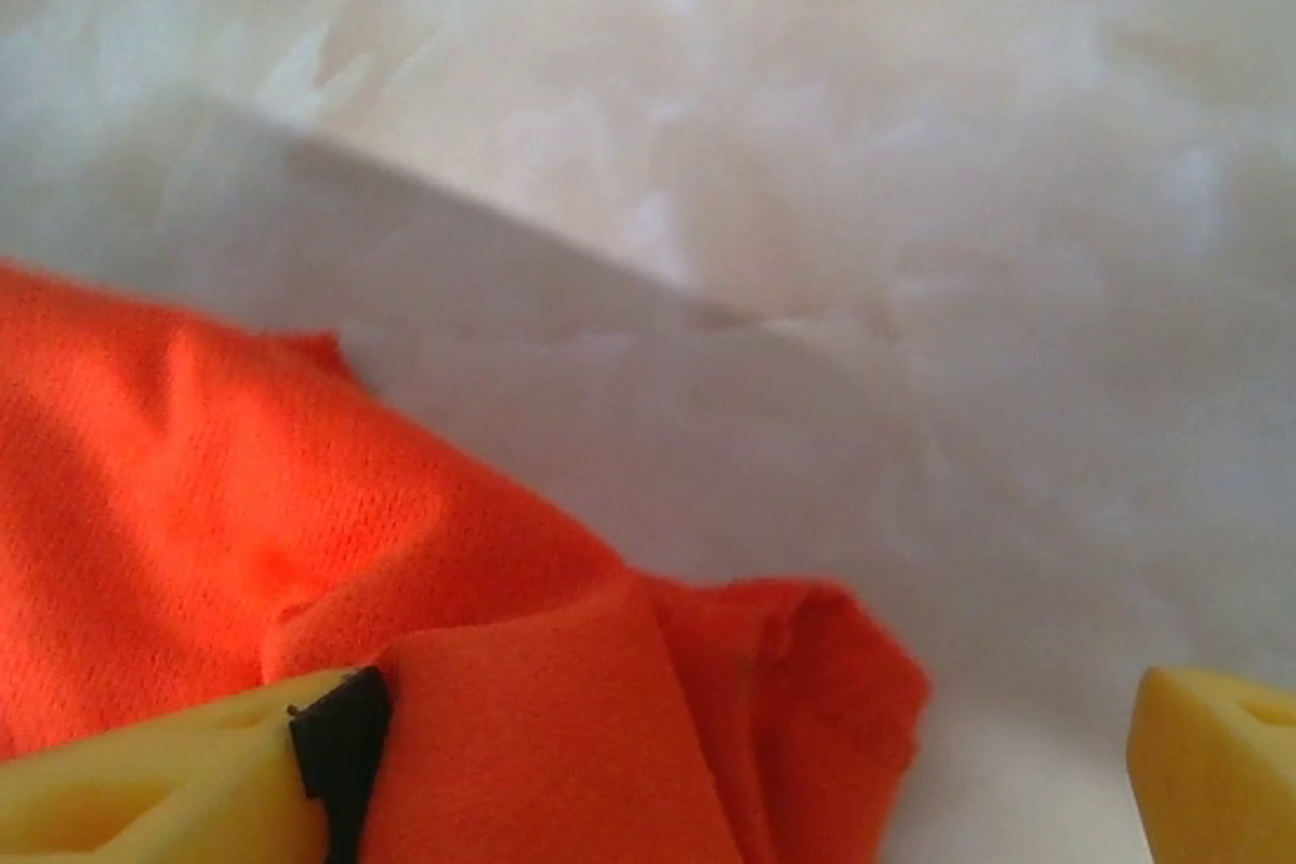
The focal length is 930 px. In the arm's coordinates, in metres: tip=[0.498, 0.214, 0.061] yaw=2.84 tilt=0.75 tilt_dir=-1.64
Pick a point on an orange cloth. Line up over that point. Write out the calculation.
Orange cloth: at (620, 742)
Spot straight below the gripper: (791, 701)
Offset right in the picture ≈ -0.011 m
Offset up in the picture ≈ -0.001 m
Picture right, in the arm's axes = (cos(yaw), sin(yaw)) = (cos(2.84), sin(2.84)) = (-0.955, 0.297)
Picture up, in the arm's axes = (-sin(yaw), cos(yaw)) = (-0.297, -0.955)
Move = offset right × picture right + offset up × picture up = -0.011 × (-0.955, 0.297) + (-0.001) × (-0.297, -0.955) = (0.011, -0.002) m
Goal = tip + move = (0.498, 0.214) + (0.011, -0.002) = (0.509, 0.212) m
Length of the move = √(0.011² + (-0.002)²) = 0.011 m
Lined up before moving (within 0.02 m)? 0.011 < 0.02, so yes
